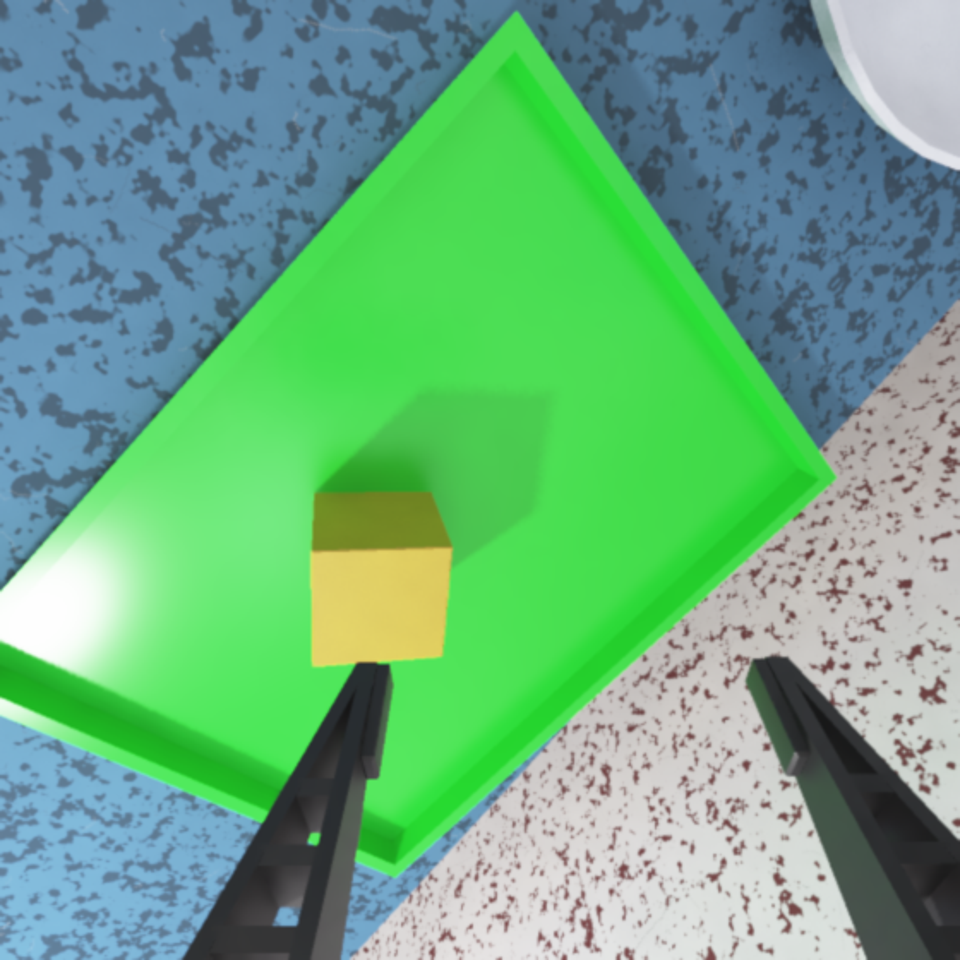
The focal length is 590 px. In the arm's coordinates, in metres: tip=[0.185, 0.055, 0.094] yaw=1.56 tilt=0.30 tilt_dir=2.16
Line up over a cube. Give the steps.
Cube: pixel (378, 576)
Going straight down, the gripper lands at: (447, 446)
Offset right in the image ≈ -0.032 m
Offset up in the image ≈ -0.024 m
Image right, in the arm's axes = (cos(yaw), sin(yaw)) = (cos(1.56), sin(1.56)) = (0.011, 1.000)
Image up, in the arm's axes = (-sin(yaw), cos(yaw)) = (-1.000, 0.011)
Move = offset right × image right + offset up × image up = -0.032 × (0.011, 1.000) + (-0.024) × (-1.000, 0.011) = (0.024, -0.032) m
Target = tip + move = (0.185, 0.055) + (0.024, -0.032) = (0.209, 0.023) m
Length of the move = √(0.024² + (-0.032)²) = 0.040 m
Lined up to begin with (within 0.02 m)? 0.040 ≥ 0.02, so no
